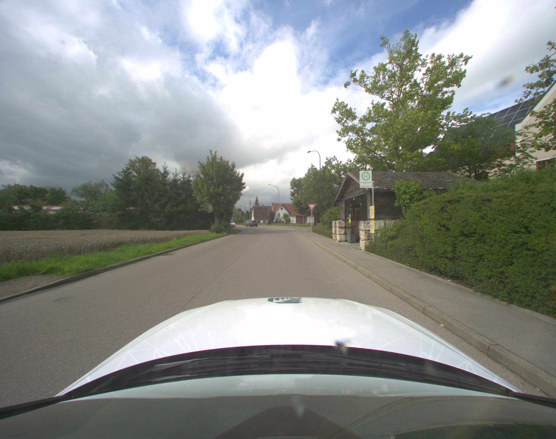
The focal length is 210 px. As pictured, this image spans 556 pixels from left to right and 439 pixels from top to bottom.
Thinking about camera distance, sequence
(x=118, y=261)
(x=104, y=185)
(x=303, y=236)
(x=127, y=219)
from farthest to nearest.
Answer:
1. (x=104, y=185)
2. (x=127, y=219)
3. (x=303, y=236)
4. (x=118, y=261)

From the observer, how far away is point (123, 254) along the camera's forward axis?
8.35 m

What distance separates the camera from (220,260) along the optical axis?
322 inches

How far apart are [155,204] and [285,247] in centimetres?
2174

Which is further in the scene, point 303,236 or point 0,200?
point 0,200

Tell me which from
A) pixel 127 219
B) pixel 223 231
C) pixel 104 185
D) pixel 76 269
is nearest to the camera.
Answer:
pixel 76 269

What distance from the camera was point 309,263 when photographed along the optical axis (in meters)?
7.15

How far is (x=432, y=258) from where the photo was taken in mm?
4680

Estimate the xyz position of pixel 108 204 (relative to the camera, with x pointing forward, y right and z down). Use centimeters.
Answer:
(2529, -2105, -161)

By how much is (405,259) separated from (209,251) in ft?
29.3

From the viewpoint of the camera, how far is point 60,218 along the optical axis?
2495 cm

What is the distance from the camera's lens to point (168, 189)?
90.9 ft

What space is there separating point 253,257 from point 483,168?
20.7 metres

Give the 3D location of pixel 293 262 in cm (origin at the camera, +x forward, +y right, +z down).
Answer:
(750, 42, 157)

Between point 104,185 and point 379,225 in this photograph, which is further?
point 104,185

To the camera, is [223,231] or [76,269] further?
[223,231]

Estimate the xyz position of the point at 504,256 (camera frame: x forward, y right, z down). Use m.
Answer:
(3.17, 3.39, 0.58)

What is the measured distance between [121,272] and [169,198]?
23.1m

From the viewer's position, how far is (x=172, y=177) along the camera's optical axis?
91.1 ft

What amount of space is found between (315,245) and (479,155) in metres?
13.3

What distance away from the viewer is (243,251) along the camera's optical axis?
10.6 m

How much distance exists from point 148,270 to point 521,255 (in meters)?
8.64

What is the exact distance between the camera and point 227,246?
12.8 m
